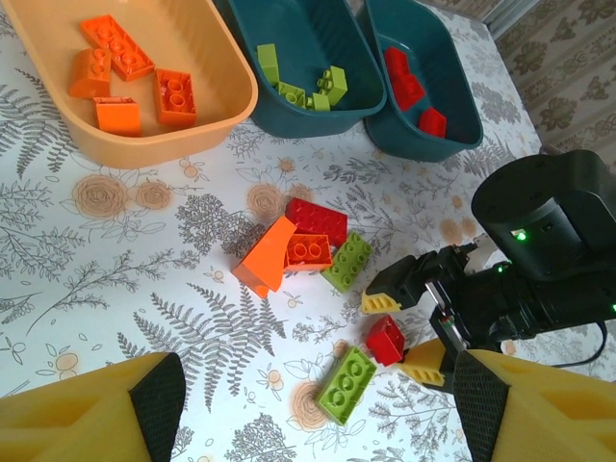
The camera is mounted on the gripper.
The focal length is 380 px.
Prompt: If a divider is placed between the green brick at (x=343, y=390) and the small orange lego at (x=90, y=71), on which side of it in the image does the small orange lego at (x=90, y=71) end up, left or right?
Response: Left.

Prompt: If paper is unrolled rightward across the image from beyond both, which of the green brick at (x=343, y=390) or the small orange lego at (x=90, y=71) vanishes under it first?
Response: The small orange lego.

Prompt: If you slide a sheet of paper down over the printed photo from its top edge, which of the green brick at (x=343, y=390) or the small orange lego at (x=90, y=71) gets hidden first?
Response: The small orange lego.

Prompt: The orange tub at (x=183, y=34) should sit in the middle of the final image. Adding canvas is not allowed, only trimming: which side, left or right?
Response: Right.

